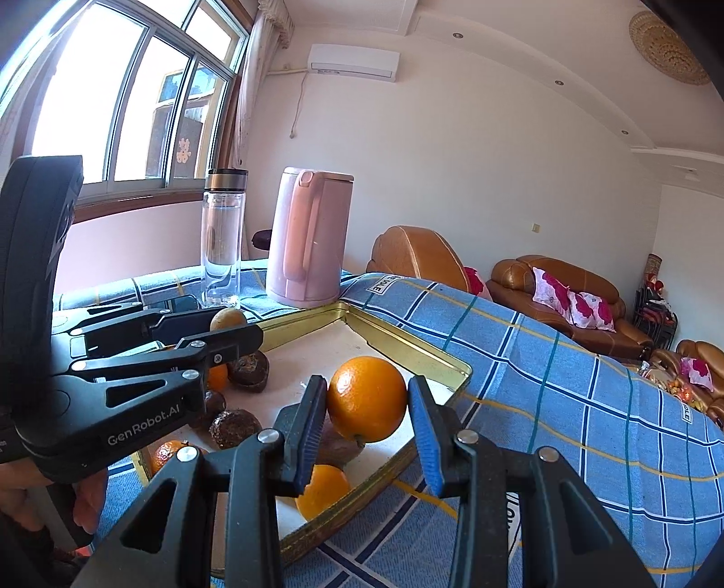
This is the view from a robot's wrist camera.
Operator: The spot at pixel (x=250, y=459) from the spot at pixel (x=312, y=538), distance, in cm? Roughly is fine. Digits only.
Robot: 10
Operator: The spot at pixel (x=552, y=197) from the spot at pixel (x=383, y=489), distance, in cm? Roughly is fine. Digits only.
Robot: 316
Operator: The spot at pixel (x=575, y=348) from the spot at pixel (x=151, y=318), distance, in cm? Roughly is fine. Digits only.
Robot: 49
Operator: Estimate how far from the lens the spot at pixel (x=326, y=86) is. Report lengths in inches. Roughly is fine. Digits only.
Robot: 74
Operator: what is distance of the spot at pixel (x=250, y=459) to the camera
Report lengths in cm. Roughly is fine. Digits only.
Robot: 6
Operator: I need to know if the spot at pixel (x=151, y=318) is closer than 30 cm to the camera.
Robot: yes
